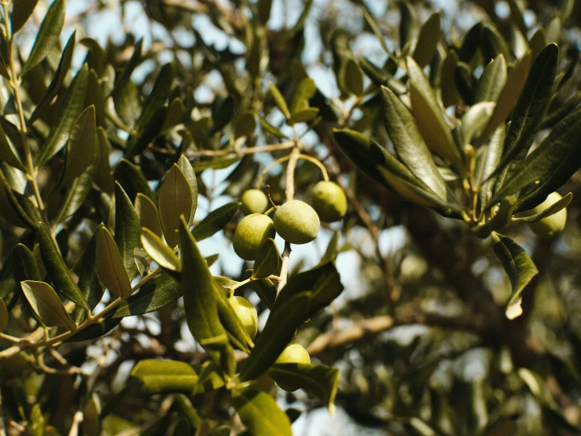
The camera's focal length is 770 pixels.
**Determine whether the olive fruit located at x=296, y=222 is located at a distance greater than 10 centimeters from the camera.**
yes

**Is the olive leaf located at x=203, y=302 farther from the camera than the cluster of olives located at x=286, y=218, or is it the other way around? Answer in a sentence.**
Of the olive leaf located at x=203, y=302 and the cluster of olives located at x=286, y=218, the camera is farther from the cluster of olives.

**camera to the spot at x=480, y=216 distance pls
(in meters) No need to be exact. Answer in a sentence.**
In camera coordinates, the spot at x=480, y=216 has a depth of 0.31 meters.

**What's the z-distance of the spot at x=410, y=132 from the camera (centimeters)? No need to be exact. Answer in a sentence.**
In this image, the depth of the spot at x=410, y=132 is roughly 32 centimeters.

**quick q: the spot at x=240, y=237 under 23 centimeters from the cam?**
no

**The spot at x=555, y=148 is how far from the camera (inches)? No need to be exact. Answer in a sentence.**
The camera sees the spot at x=555, y=148 at a depth of 11 inches.

